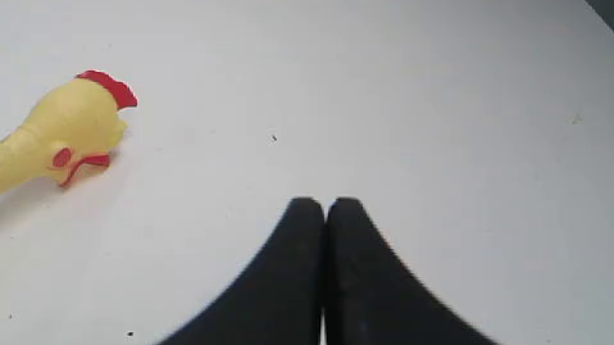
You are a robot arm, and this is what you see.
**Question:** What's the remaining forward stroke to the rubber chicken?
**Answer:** 248 millimetres.

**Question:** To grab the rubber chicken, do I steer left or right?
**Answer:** Left.

